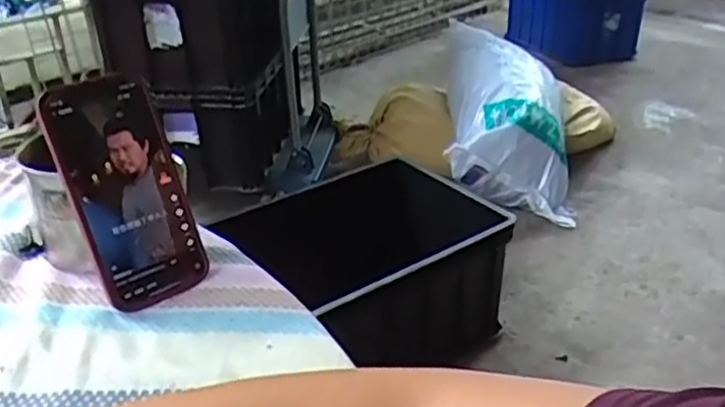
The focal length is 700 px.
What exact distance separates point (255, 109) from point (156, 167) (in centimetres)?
151.0

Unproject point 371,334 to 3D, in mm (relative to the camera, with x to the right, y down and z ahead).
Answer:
(19, 289, 1537)

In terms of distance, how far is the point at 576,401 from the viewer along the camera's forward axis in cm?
27.8

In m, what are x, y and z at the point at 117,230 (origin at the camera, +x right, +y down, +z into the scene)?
(-0.173, 0.019, 0.490)

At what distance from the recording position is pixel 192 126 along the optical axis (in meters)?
2.01

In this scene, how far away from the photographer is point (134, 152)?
1.647 ft

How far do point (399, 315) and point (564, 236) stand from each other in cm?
77.3

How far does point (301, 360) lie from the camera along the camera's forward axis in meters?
0.45

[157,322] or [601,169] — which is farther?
[601,169]

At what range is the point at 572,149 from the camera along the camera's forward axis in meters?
2.49

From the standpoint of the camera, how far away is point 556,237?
207.4 cm

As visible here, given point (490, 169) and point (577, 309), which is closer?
point (577, 309)

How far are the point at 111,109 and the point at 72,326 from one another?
15.3 centimetres

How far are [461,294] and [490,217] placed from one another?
0.726ft

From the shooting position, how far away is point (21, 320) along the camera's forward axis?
478mm

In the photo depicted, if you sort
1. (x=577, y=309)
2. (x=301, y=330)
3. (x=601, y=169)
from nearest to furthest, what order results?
(x=301, y=330)
(x=577, y=309)
(x=601, y=169)

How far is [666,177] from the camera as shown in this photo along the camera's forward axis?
2433mm

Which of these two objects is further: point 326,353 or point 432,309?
point 432,309

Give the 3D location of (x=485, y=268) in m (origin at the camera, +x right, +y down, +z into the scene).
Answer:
(0.274, 0.145, 1.556)

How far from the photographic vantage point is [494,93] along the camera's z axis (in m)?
2.23

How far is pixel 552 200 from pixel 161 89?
121.7 cm

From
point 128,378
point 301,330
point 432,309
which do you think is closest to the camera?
point 128,378

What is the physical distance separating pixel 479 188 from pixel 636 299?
56.7 cm
